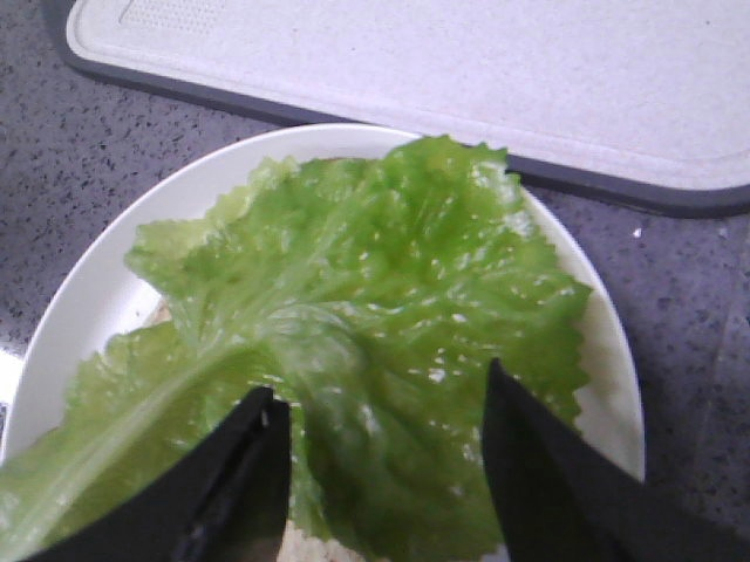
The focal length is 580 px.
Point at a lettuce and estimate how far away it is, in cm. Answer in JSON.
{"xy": [375, 259], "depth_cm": 15.3}
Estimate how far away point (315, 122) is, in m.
0.217
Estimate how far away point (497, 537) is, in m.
0.118
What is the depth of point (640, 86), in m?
0.190
